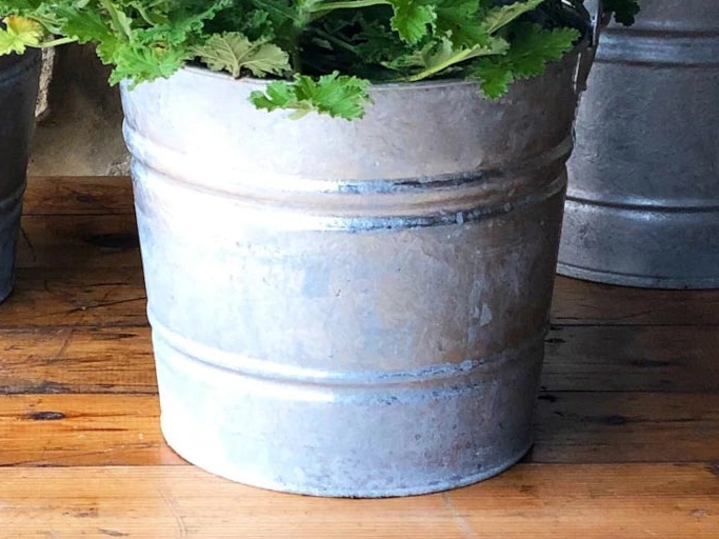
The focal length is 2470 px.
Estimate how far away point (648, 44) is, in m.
1.671
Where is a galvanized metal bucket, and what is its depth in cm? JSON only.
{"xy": [351, 277], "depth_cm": 139.0}
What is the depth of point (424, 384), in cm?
140.9
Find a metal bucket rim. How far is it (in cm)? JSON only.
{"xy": [377, 87], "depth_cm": 136.3}
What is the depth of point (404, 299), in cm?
139.4
